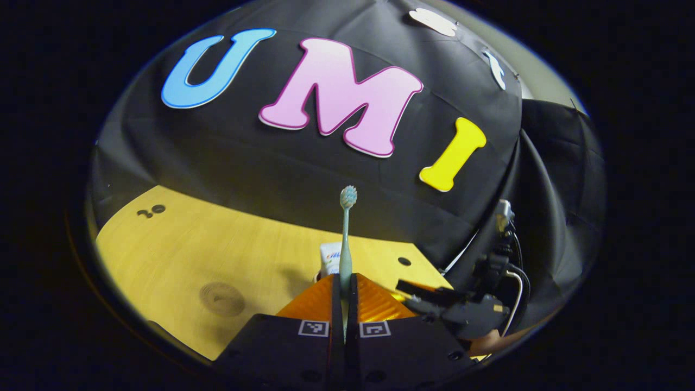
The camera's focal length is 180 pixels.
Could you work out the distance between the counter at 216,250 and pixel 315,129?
Somewhere around 408mm.
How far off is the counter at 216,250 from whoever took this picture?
I'd say 305mm.
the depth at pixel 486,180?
I'd say 592mm.
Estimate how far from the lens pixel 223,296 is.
That's 208mm.
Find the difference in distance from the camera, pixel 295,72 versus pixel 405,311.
211mm more distance.
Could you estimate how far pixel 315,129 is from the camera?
The camera is 395mm from pixel 315,129.
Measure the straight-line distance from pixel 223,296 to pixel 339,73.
Straight line: 596mm.
